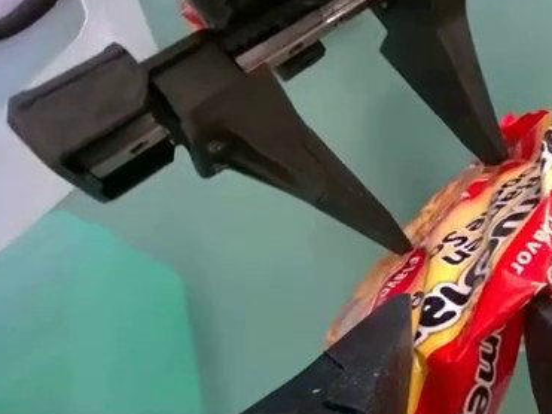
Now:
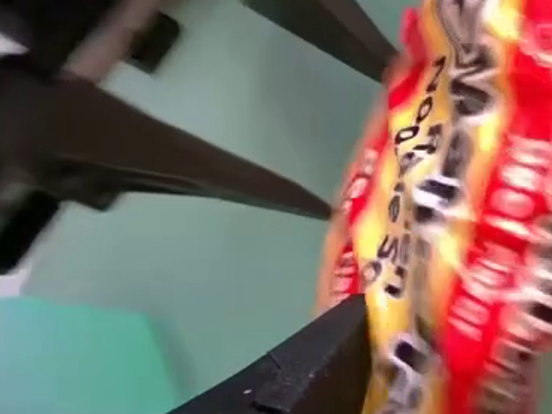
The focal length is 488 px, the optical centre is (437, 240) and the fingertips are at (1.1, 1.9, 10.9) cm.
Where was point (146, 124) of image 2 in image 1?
[297, 123]
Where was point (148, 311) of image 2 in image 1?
[184, 272]
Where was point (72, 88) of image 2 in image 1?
[257, 75]
